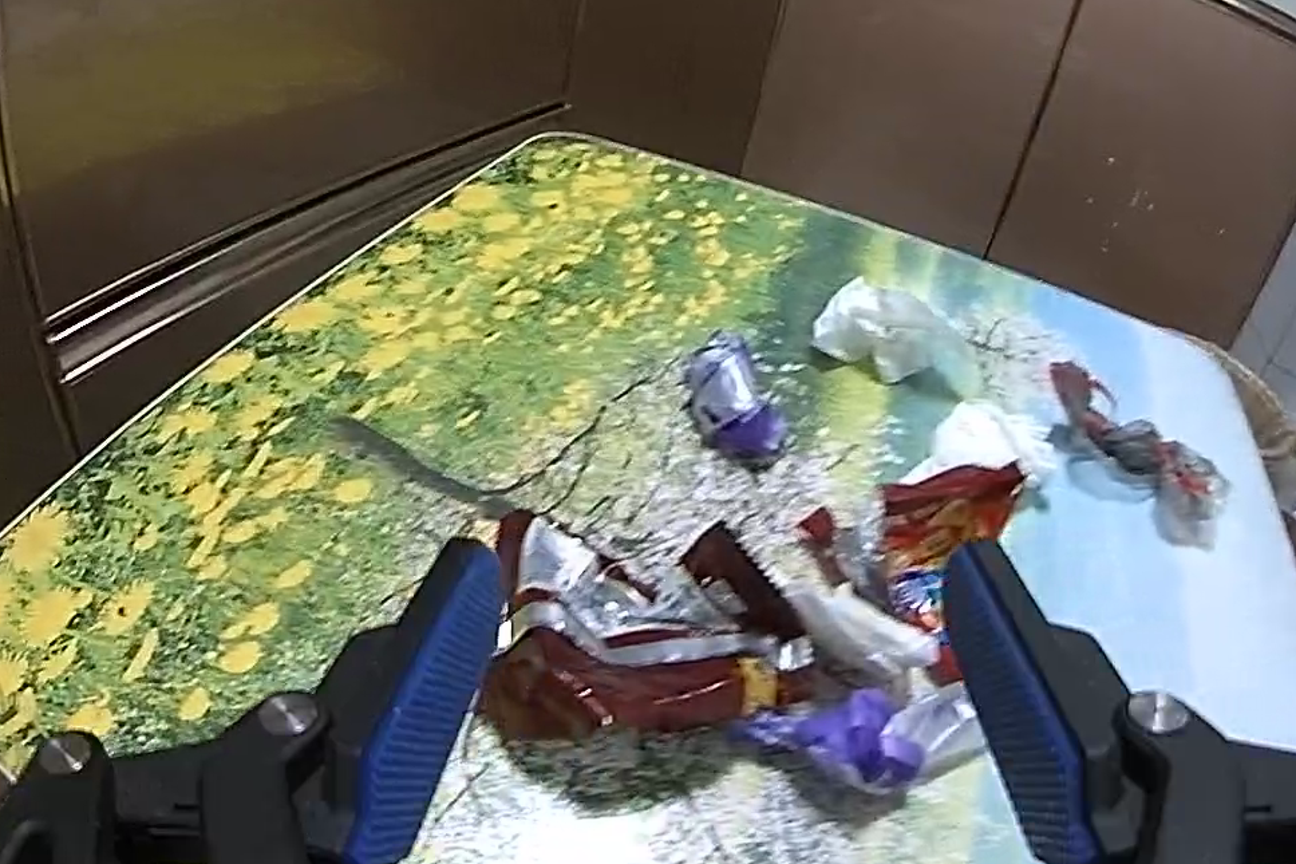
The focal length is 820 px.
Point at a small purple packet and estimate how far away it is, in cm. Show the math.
Location: (729, 389)
Opposite edges: (701, 347), (763, 468)
Apparent size = √((763 − 701)² + (468 − 347)²) = 136 px
Actual size ≈ 6.4 cm
Depth = focal length × actual size ÷ apparent size = 820 × 6.4 ÷ 136 = 38.6 cm
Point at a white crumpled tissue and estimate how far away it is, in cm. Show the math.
Location: (882, 331)
Opposite edges: (886, 382), (923, 299)
Apparent size = √((923 − 886)² + (382 − 299)²) = 91 px
Actual size ≈ 5.1 cm
Depth = focal length × actual size ÷ apparent size = 820 × 5.1 ÷ 91 = 46.0 cm
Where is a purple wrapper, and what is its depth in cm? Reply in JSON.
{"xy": [850, 737], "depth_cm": 23.1}
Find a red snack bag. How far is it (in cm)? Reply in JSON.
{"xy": [940, 505], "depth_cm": 31.4}
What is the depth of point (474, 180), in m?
0.560
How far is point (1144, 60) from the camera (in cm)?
107.5
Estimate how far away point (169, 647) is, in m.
0.223
